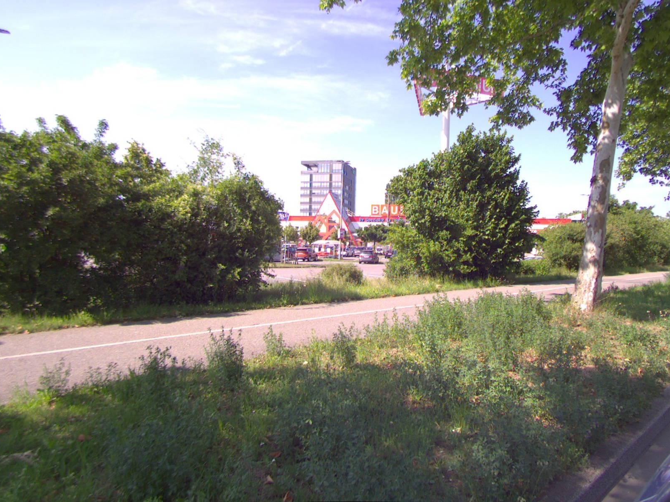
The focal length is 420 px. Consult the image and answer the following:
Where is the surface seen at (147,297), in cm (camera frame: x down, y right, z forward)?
(104, -436, 993)

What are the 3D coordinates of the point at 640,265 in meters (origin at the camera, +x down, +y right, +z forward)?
(1.16, 25.35, 33.43)

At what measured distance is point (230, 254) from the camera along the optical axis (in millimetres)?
10265

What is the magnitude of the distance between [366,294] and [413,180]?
28.7 ft

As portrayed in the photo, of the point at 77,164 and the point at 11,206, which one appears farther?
the point at 77,164

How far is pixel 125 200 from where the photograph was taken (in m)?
9.78

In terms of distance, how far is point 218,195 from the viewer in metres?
10.8

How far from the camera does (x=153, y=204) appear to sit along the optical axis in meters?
9.45

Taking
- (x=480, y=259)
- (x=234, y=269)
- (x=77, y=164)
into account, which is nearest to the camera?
(x=77, y=164)

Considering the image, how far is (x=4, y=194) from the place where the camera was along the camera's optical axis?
23.8 ft

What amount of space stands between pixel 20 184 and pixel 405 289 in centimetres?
1007

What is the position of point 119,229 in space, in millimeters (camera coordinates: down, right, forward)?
(-438, -4513, 8920)

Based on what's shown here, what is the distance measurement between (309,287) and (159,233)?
3.86 m

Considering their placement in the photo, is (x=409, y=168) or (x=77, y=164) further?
(x=409, y=168)

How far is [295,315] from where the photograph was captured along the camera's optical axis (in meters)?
8.81

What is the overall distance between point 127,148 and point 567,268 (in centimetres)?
2275

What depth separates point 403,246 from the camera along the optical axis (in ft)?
56.7

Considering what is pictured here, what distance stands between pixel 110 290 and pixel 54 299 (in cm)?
163

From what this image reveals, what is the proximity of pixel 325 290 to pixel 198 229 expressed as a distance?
432 centimetres

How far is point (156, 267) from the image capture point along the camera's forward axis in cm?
939

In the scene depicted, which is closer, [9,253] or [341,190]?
[9,253]

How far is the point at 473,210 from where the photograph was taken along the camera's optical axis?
55.5 feet

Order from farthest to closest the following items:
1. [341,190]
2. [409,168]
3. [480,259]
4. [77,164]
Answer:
[341,190], [409,168], [480,259], [77,164]
